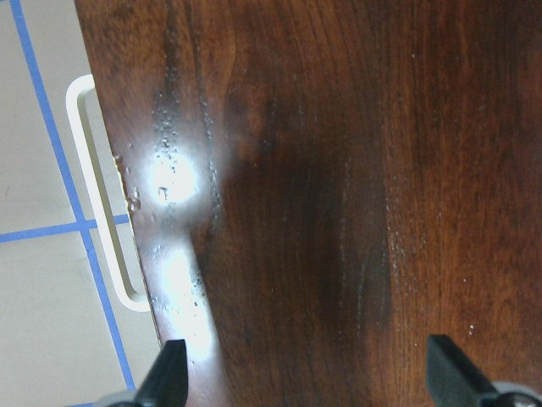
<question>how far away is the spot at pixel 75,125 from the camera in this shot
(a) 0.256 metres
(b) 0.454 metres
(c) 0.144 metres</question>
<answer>(a)</answer>
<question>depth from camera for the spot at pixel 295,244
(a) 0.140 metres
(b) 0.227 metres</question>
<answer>(b)</answer>
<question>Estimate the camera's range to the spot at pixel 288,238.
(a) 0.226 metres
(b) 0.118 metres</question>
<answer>(a)</answer>
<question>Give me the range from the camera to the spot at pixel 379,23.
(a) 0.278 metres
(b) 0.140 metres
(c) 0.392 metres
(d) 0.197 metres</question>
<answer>(d)</answer>
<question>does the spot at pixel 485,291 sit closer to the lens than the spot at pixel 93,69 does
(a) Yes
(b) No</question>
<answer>(b)</answer>
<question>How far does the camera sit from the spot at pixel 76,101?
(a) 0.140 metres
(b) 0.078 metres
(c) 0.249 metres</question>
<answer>(c)</answer>
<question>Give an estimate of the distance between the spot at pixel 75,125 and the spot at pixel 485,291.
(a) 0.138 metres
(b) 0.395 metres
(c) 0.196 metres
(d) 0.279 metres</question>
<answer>(d)</answer>
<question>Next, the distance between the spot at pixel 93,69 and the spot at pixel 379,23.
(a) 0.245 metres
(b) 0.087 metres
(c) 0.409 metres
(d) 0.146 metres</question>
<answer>(d)</answer>
